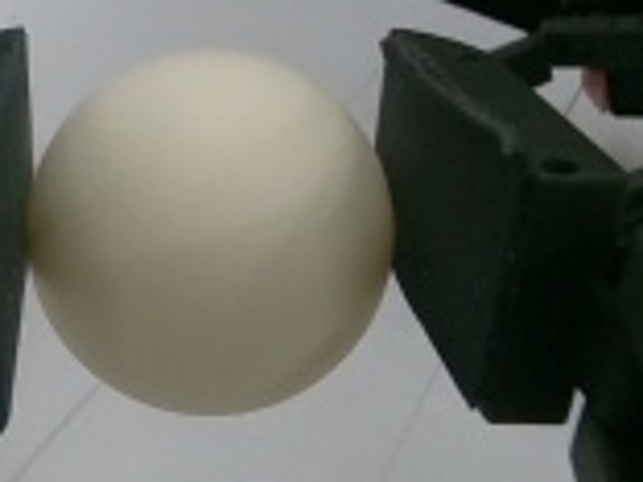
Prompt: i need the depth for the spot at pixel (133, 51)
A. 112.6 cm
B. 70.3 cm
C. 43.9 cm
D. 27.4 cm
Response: C. 43.9 cm

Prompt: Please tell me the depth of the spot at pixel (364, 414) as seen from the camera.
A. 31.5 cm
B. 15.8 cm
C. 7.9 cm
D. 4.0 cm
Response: A. 31.5 cm

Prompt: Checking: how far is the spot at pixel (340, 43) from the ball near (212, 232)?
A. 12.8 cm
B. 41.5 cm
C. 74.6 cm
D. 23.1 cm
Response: B. 41.5 cm

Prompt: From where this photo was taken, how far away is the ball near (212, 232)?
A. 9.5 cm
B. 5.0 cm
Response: A. 9.5 cm

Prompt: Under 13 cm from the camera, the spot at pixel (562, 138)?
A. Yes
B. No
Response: A. Yes

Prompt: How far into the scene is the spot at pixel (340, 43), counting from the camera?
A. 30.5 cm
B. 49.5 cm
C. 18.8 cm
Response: B. 49.5 cm

